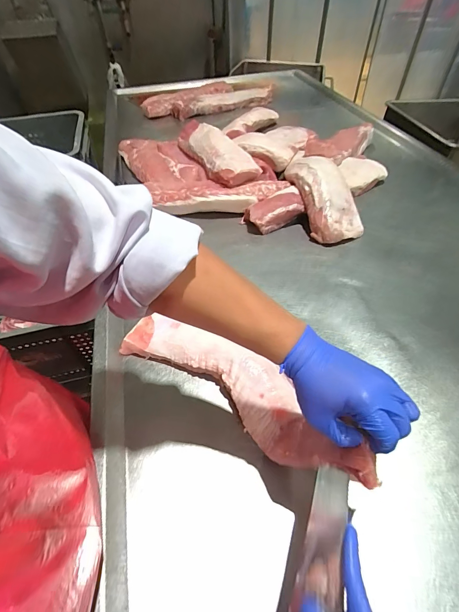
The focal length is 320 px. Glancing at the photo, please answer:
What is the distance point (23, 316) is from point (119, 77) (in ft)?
7.94

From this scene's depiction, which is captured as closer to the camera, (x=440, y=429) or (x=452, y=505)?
(x=452, y=505)

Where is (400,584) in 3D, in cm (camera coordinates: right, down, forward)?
(20.6, 33.5, 38.3)

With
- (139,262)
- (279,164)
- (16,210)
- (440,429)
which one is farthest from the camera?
(279,164)

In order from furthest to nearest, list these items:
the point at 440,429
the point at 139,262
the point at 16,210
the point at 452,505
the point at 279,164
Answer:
the point at 279,164 → the point at 440,429 → the point at 452,505 → the point at 139,262 → the point at 16,210

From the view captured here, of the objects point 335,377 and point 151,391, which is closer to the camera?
point 335,377

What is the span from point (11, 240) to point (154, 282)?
0.11 metres

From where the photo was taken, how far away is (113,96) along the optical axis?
1.76 m

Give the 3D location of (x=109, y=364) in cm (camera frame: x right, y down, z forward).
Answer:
(-22.2, 10.8, 58.8)

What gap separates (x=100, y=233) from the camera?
0.915ft

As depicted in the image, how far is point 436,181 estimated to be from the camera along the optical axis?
1.03m

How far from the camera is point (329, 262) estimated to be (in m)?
0.80

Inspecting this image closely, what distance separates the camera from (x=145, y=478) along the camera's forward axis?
470 millimetres

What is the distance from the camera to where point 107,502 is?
0.44 meters

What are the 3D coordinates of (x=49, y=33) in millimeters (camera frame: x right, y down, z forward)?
(-1023, -1553, 1809)

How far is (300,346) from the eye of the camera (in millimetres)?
330

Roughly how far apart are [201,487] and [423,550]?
30.0 cm

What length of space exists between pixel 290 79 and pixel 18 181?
2187 mm

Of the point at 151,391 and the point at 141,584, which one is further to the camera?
the point at 151,391

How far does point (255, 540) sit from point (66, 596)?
26.6 centimetres

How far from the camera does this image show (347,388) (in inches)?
11.85

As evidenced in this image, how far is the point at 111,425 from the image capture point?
51.5 cm

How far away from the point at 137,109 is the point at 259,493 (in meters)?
1.89
